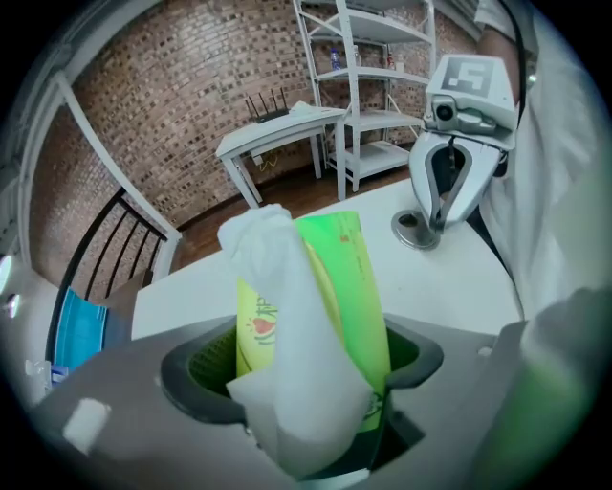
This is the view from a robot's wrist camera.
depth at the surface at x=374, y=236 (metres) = 0.16
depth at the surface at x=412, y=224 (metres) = 0.16
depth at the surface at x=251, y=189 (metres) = 1.45
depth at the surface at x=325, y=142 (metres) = 1.41
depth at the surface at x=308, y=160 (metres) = 1.59
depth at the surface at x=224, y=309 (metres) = 0.15
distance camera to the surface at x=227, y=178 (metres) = 1.48
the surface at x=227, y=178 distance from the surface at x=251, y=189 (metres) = 0.37
